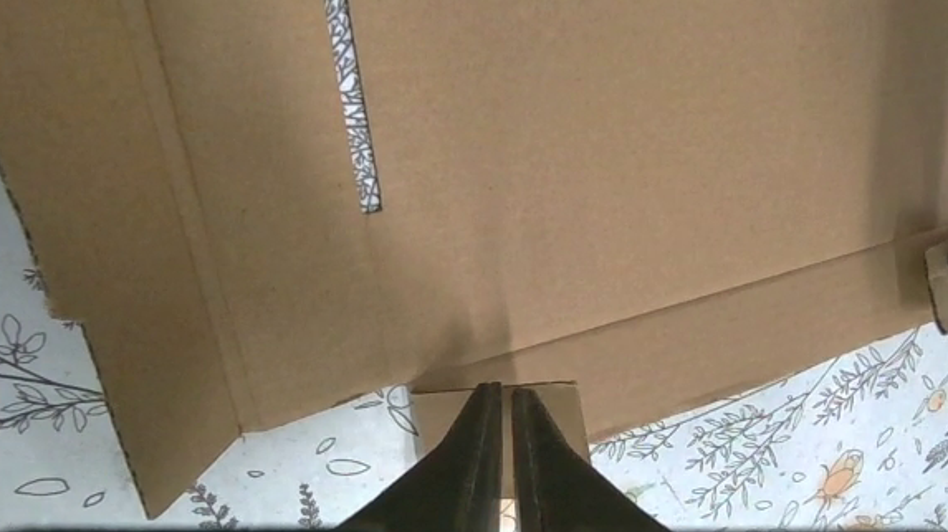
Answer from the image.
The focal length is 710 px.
Q1. With respect to the gripper, is the box seen at (695, 118) located on the left or on the right?
(A) left
(B) right
A1. (B) right

Q2. If the hand keeps moving straight where it points, how far until the fingertips are level with the box seen at (695, 118)?
(A) 6.4 centimetres
(B) 3.7 centimetres
(C) 2.1 centimetres
(D) 11.1 centimetres
A2. (A) 6.4 centimetres

